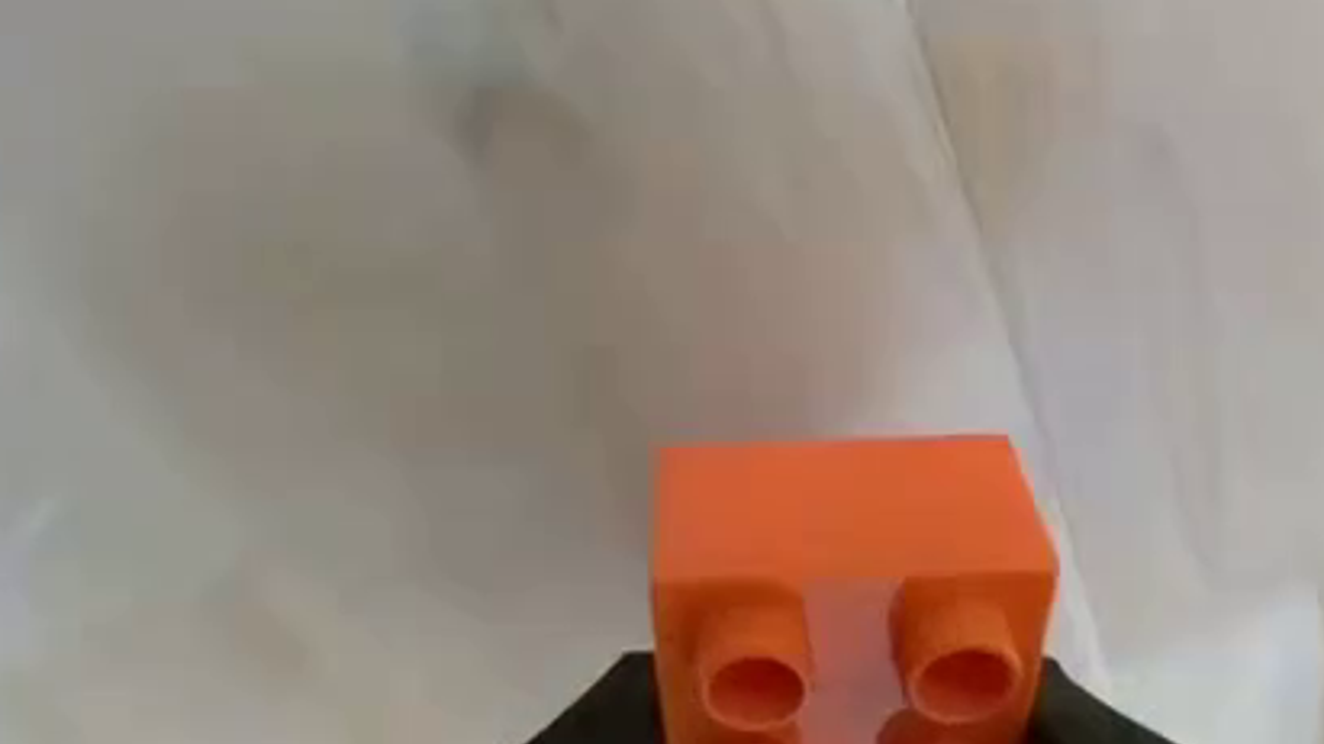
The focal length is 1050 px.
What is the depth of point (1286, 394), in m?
0.133
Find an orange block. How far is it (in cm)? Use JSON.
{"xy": [855, 562], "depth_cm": 7.9}
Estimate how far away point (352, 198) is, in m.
0.104
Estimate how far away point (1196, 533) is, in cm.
14.4
